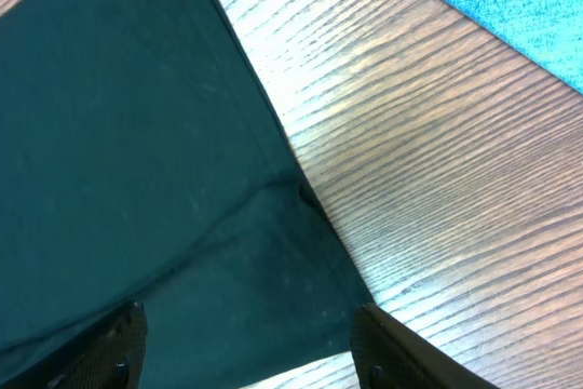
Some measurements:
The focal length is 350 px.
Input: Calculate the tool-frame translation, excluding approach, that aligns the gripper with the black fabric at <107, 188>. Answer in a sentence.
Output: It's 11.1 centimetres to the left and 4.0 centimetres down.
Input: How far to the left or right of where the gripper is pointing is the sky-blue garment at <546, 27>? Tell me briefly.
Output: Something like 17.6 centimetres to the right.
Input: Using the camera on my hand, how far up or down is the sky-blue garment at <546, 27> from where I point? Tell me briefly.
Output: 7.5 centimetres up relative to the gripper axis.
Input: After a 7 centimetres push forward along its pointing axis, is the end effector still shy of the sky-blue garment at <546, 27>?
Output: Yep
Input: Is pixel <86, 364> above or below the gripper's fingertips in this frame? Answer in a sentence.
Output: In the frame, pixel <86, 364> is below the gripper's fingertips.
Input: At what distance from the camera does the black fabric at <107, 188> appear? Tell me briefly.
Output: 27.5 centimetres or so.
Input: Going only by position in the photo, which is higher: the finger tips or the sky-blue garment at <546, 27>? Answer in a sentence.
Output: The sky-blue garment at <546, 27> is higher in the photo.
